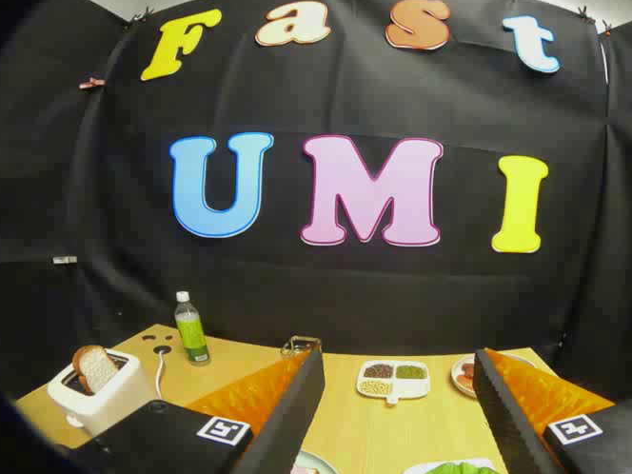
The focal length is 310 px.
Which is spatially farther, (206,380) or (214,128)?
(214,128)

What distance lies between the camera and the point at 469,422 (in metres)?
0.43

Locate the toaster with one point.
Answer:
(102, 397)

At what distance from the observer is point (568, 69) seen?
0.61m

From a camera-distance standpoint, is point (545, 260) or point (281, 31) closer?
point (545, 260)

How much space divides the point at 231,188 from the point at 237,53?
1.604 ft

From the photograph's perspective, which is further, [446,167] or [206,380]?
[446,167]

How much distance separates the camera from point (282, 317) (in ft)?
2.78

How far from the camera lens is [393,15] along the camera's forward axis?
2.277ft

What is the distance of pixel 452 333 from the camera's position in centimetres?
76.8

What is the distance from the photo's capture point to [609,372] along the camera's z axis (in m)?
0.54

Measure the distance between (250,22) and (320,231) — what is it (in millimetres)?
820

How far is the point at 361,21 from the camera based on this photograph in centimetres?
71.5

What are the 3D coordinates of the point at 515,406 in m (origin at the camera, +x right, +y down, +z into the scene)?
(0.060, 0.067, 0.073)

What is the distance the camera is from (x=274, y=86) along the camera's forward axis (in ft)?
2.57

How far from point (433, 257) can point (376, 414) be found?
0.47 m

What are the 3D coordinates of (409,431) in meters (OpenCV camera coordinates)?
(0.134, 0.402, 0.437)

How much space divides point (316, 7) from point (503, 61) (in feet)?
2.04
